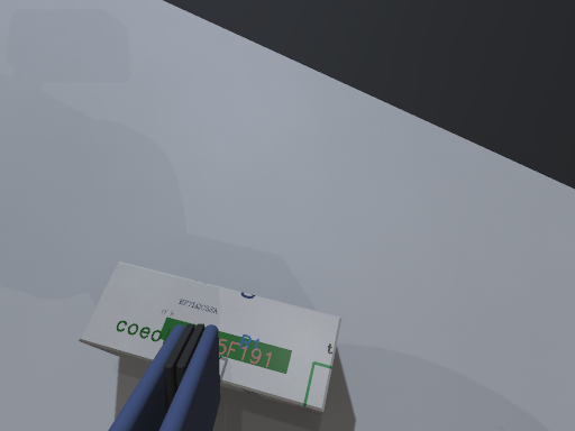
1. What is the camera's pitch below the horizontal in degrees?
61
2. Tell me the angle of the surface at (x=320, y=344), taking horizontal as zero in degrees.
0
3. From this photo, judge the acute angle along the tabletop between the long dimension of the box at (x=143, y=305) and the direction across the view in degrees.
15
